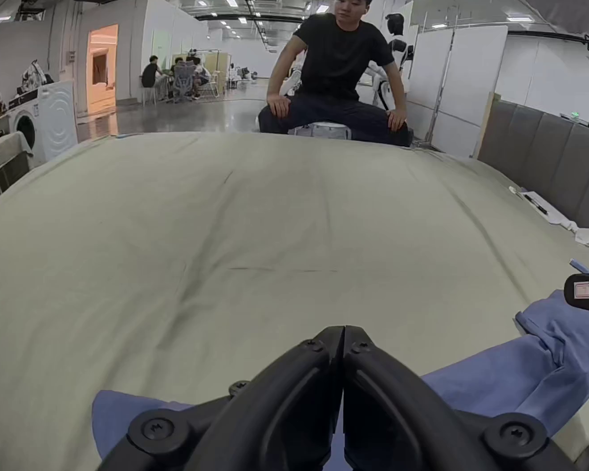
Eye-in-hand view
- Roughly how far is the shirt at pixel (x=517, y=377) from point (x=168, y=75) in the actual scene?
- Around 698.5 cm
